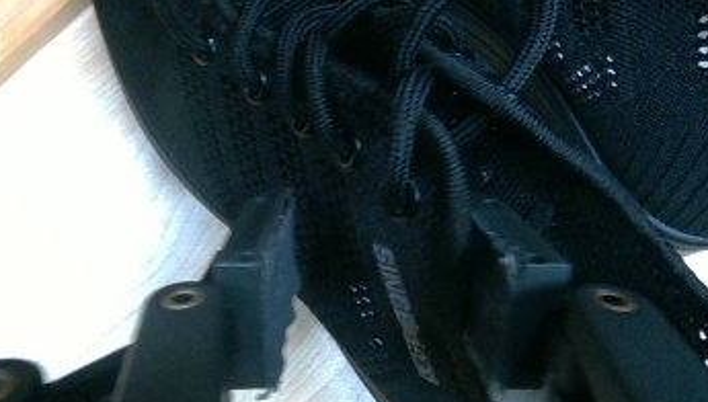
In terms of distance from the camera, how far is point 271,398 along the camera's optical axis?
0.175 meters

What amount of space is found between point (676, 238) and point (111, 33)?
0.210 m

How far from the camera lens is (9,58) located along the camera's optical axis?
163 millimetres

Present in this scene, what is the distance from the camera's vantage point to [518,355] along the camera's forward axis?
3.06 inches

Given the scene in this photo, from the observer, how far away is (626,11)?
0.122 m

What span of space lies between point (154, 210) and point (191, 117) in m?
0.055

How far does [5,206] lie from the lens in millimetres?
166

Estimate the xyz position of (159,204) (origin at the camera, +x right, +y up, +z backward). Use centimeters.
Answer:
(-7.8, -0.1, -17.4)

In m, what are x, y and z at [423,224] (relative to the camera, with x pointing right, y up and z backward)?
(0.014, -0.005, -0.094)

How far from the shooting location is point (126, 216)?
0.565 feet

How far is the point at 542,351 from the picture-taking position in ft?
0.255

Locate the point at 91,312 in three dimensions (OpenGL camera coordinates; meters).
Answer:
(-0.103, -0.044, -0.167)

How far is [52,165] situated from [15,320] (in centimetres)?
6.2

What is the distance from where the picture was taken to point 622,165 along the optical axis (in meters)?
0.149

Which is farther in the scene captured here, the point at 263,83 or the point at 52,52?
the point at 52,52

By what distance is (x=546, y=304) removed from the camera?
0.246 ft

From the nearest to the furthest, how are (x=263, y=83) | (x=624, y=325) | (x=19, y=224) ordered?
(x=624, y=325) < (x=263, y=83) < (x=19, y=224)

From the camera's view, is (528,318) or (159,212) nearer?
(528,318)

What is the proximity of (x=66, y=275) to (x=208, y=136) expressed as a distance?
89 millimetres

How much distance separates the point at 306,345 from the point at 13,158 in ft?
0.452

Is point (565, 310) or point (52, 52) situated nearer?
point (565, 310)

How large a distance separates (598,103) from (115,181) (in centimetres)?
17.5

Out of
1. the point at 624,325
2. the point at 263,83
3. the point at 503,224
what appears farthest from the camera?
the point at 263,83
